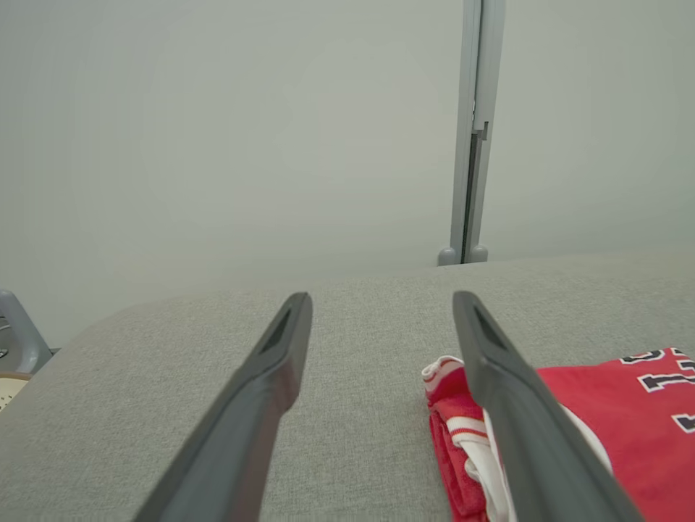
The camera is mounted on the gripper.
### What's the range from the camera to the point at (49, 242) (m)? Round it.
About 0.77m.

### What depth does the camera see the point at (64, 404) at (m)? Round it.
About 0.32m.

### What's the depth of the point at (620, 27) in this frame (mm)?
About 589mm.

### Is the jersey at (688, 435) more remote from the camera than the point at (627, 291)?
No.

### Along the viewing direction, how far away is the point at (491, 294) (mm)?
About 382mm.

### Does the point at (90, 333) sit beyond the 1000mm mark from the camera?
No.

